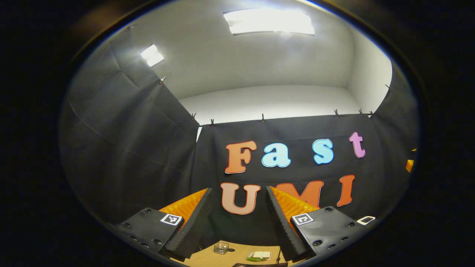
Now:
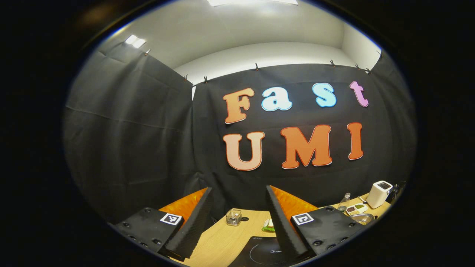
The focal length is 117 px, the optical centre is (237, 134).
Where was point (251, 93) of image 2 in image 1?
[254, 147]
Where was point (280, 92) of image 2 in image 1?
[281, 149]
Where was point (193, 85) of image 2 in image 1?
[200, 125]
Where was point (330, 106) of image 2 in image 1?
[326, 162]
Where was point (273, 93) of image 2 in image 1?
[274, 149]
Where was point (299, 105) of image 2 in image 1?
[297, 163]
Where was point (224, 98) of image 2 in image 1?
[227, 147]
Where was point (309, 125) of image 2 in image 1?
[303, 181]
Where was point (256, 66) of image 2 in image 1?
[262, 117]
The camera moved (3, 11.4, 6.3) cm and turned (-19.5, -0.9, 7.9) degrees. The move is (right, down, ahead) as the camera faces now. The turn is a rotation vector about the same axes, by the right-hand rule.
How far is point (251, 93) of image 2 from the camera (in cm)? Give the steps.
Same point in image 1: (254, 147)
Lens distortion: too large to triangulate
Depth ≈ 72.6 cm
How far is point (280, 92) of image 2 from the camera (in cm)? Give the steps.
Same point in image 1: (281, 149)
Lens distortion: too large to triangulate
Depth ≈ 65.2 cm
